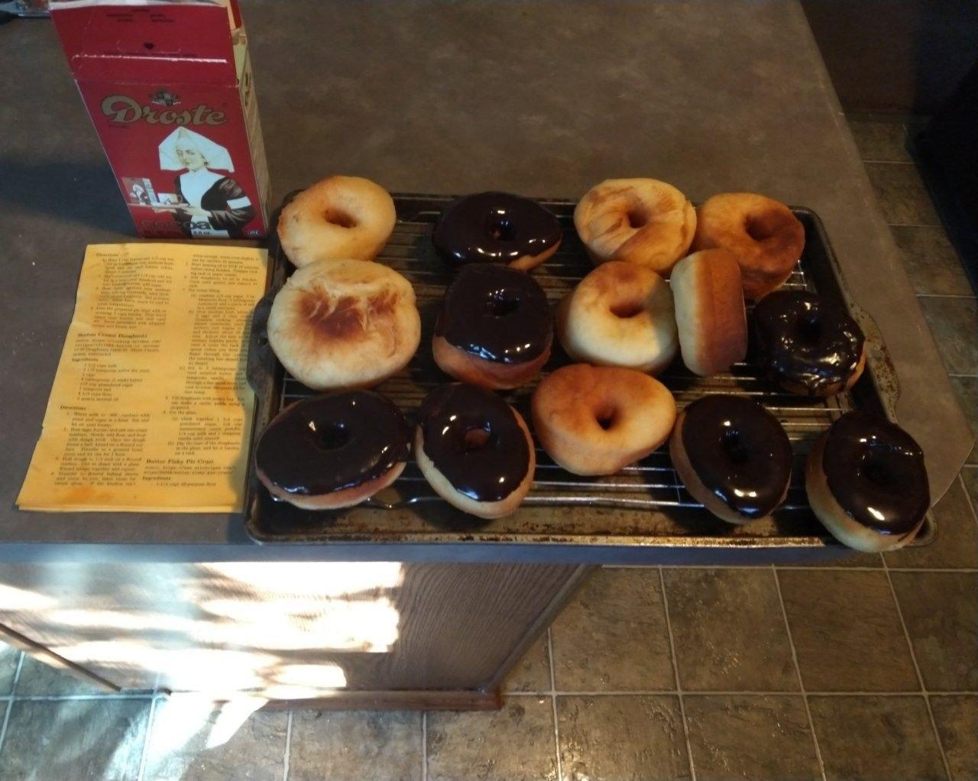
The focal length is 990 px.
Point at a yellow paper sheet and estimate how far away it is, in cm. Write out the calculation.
Location: (153, 383)
Edge pixels: (108, 508), (199, 246)
Size in the image = sqrt((199 - 108)^2 + (508 - 246)^2) = 277 px
Physical size: about 18.7 cm
Distance = focal length * physical size / size in the image = 990 * 18.7 / 277 = 66.8 cm
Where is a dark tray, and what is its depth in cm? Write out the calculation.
Location: (554, 488)
Edge pixels: (255, 425), (891, 415)
Size in the image = sqrt((891 - 255)^2 + (425 - 415)^2) = 636 px
Physical size: about 41.0 cm
Distance = focal length * physical size / size in the image = 990 * 41.0 / 636 = 63.8 cm
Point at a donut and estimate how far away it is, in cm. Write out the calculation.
Location: (344, 323)
Edge pixels: (268, 333), (419, 317)
Size in the image = sqrt((419 - 268)^2 + (333 - 317)^2) = 152 px
Physical size: about 9.9 cm
Distance = focal length * physical size / size in the image = 990 * 9.9 / 152 = 64.5 cm
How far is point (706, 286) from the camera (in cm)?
64.8
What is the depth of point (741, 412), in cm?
64.4
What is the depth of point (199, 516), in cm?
62.5
